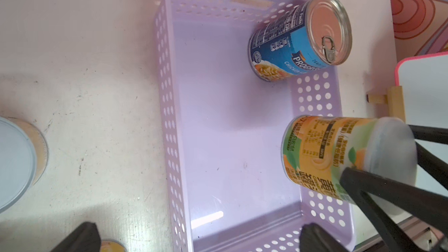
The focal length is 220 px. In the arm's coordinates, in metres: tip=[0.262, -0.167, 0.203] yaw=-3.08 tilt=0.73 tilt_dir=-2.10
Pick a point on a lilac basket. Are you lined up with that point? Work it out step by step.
Lilac basket: at (223, 138)
Where the gripper would land if lowered straight down: (125, 173)
Offset right in the picture ≈ 0.136 m
Offset up in the picture ≈ 0.038 m
Picture right, in the arm's axes = (cos(yaw), sin(yaw)) = (cos(-3.08), sin(-3.08)) = (-0.998, -0.062)
Picture up, in the arm's axes = (-sin(yaw), cos(yaw)) = (0.062, -0.998)
Move = offset right * picture right + offset up * picture up = 0.136 * (-0.998, -0.062) + 0.038 * (0.062, -0.998) = (-0.133, -0.046) m
New position = tip + move = (0.262, -0.167) + (-0.133, -0.046) = (0.129, -0.213) m
Distance to move = sqrt((-0.133)^2 + (-0.046)^2) = 0.141 m
Lined up (within 0.02 m)? 0.141 >= 0.02, so no
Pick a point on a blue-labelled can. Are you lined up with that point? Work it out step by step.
Blue-labelled can: at (285, 51)
Where the gripper would land if lowered straight down: (125, 173)
Offset right in the picture ≈ 0.185 m
Offset up in the picture ≈ 0.144 m
Picture right, in the arm's axes = (cos(yaw), sin(yaw)) = (cos(-3.08), sin(-3.08)) = (-0.998, -0.062)
Picture up, in the arm's axes = (-sin(yaw), cos(yaw)) = (0.062, -0.998)
Move = offset right * picture right + offset up * picture up = 0.185 * (-0.998, -0.062) + 0.144 * (0.062, -0.998) = (-0.176, -0.155) m
New position = tip + move = (0.262, -0.167) + (-0.176, -0.155) = (0.086, -0.322) m
Distance to move = sqrt((-0.176)^2 + (-0.155)^2) = 0.235 m
Lined up (within 0.02 m)? 0.235 >= 0.02, so no
